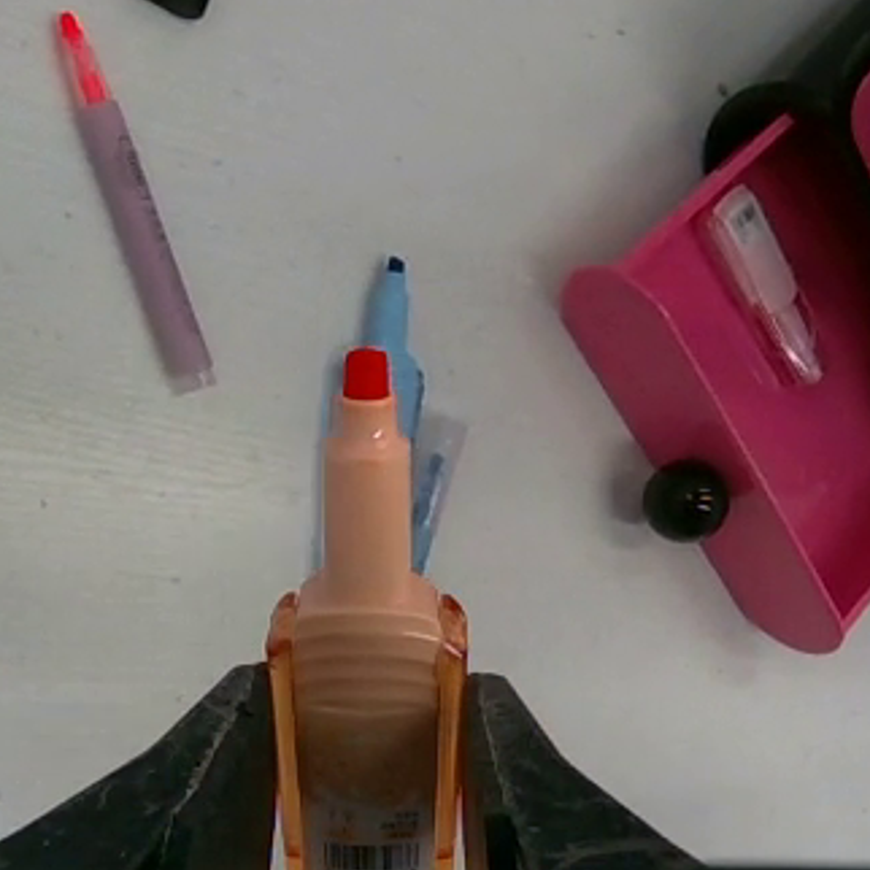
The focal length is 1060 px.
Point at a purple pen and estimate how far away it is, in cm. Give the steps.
Pixel: (144, 244)
Opposite edges: (63, 15), (195, 387)
Span in pixels = sqrt((195 - 63)^2 + (387 - 15)^2) = 395 px
Actual span ≈ 10.4 cm
Distance from the camera = focal length * actual span / span in pixels = 1060 * 10.4 / 395 = 27.9 cm
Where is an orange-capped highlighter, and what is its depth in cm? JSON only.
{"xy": [366, 647], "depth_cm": 13.0}
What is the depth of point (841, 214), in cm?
42.5
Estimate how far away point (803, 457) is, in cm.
44.1
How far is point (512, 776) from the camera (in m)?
0.101
